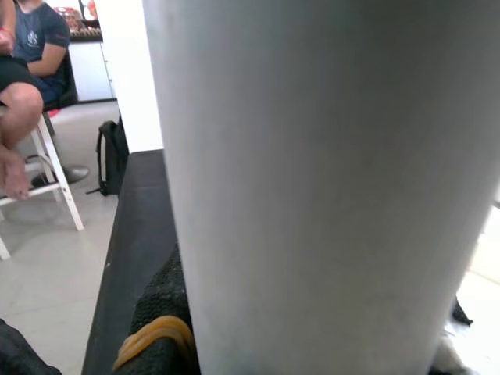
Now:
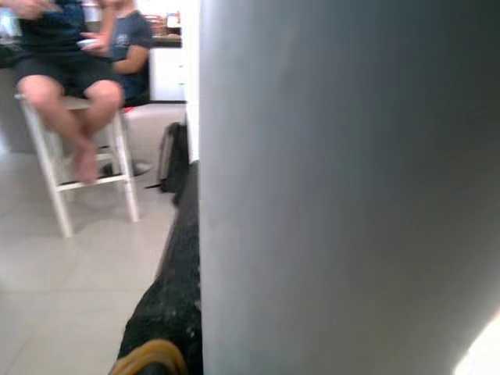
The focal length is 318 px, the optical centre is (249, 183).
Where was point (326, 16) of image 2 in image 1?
out of view
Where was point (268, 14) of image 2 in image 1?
out of view
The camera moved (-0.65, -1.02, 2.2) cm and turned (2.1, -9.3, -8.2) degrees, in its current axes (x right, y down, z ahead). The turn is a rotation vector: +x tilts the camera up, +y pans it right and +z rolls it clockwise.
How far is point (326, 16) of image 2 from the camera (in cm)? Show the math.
Same point in image 1: out of view, so can't triangulate
Depth by eye ≈ 3.1 cm
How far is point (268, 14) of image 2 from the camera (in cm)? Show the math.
Same point in image 1: out of view, so can't triangulate
Depth by eye ≈ 3.4 cm
